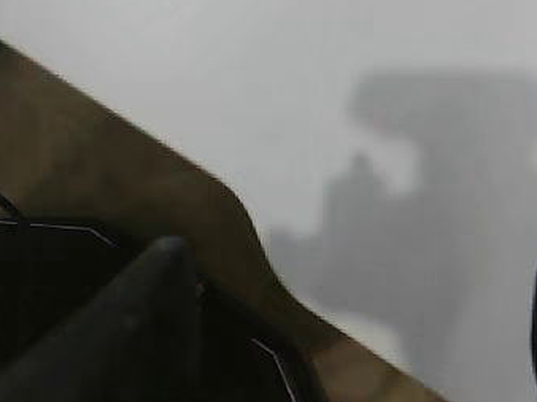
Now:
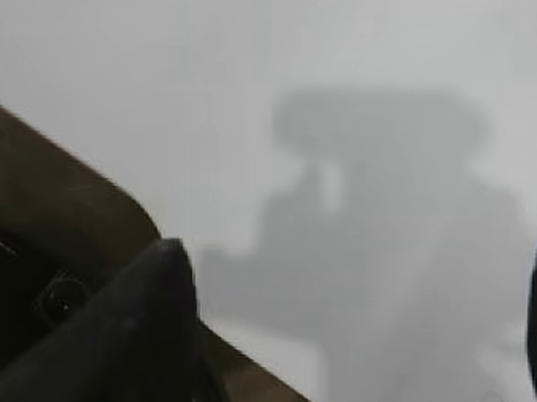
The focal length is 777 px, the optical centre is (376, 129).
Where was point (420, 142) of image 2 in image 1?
[495, 118]
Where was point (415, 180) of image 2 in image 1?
[492, 156]
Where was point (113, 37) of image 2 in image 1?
[194, 30]
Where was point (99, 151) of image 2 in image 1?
[186, 140]
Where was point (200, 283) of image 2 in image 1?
[287, 263]
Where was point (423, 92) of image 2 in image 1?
[497, 68]
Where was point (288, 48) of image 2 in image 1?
[360, 31]
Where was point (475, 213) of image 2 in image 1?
out of view
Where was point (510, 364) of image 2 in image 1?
out of view
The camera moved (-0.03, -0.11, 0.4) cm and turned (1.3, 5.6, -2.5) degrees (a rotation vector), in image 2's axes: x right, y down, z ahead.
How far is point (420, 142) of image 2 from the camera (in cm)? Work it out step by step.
In image 1: (495, 118)
Lens distortion: small
Without the rotation = (495, 118) rotated by (-1.3, -5.6, 2.5) degrees = (418, 139)
Parallax in y = 139 - 142 = -3 px, too small to triangulate
Depth by eye ≈ 32.2 cm
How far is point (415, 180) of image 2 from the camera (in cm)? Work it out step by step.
In image 1: (492, 156)
Lens distortion: small
Without the rotation = (492, 156) rotated by (-1.3, -5.6, 2.5) degrees = (414, 177)
Parallax in y = 177 - 180 = -3 px, too small to triangulate
Depth by eye ≈ 31.7 cm
